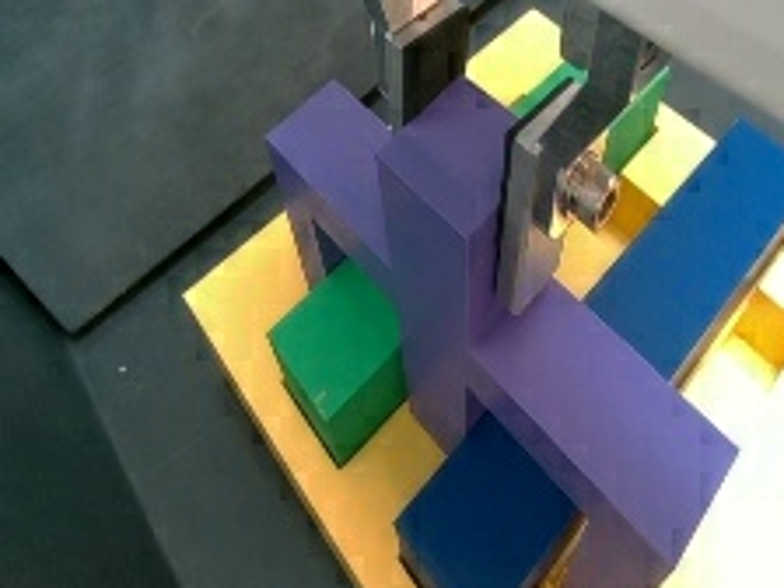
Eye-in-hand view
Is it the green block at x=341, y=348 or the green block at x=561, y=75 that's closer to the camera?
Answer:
the green block at x=341, y=348
